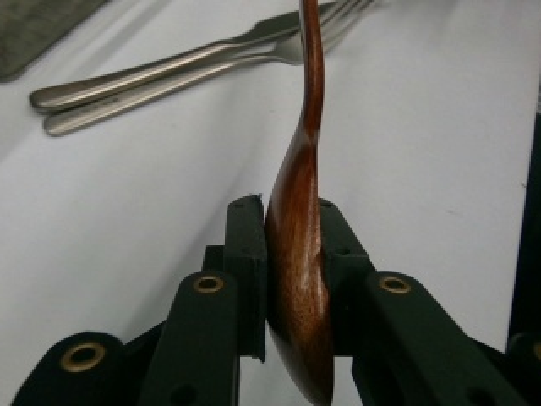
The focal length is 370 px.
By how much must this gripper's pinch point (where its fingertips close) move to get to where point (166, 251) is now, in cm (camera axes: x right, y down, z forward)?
(-4.6, 1.3, 3.8)

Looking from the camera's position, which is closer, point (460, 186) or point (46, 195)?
point (46, 195)

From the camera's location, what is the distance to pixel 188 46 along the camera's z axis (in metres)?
0.214

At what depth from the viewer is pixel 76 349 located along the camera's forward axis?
0.185ft

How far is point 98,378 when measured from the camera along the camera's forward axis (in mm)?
52

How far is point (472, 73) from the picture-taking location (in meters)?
0.232

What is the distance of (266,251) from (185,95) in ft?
0.453

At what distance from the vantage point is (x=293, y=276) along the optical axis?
7.8cm

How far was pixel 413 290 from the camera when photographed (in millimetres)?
71

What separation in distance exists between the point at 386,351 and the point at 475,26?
0.270 meters

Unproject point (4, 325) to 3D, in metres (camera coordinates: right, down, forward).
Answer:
(-0.099, 0.046, 0.129)

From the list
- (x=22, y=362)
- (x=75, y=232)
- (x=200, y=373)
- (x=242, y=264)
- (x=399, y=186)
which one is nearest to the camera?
(x=200, y=373)

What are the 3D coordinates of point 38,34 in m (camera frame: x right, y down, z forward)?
(-0.124, -0.090, 0.186)

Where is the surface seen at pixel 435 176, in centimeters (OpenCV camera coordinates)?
(8.2, -1.3, 18.9)

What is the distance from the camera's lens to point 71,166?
16.5 cm

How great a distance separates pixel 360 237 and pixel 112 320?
0.358 ft

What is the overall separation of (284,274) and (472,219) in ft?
0.450

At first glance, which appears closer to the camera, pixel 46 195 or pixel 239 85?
pixel 46 195

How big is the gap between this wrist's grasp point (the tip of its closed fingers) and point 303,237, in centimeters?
3.3

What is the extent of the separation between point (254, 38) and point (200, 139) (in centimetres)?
8.1

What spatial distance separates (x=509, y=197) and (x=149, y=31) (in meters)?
0.218

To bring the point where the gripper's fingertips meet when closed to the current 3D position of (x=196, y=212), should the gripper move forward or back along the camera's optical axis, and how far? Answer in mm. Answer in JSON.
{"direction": "forward", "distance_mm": 48}

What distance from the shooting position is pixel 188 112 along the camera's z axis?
0.622 ft

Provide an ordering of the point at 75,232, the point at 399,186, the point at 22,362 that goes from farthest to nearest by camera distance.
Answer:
1. the point at 399,186
2. the point at 75,232
3. the point at 22,362

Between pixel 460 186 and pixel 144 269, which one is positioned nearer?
pixel 144 269

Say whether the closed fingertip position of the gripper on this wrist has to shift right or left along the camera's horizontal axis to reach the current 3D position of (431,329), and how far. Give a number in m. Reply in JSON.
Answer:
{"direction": "right", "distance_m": 0.024}

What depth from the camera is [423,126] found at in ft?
0.675
